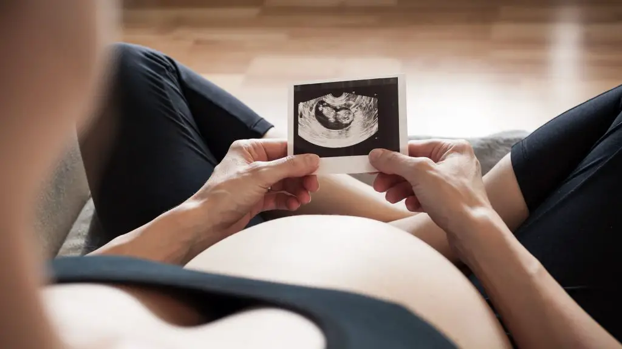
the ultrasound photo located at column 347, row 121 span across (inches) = 4.0
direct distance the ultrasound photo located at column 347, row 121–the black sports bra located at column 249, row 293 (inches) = 9.9
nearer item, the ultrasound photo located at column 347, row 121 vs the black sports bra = black sports bra
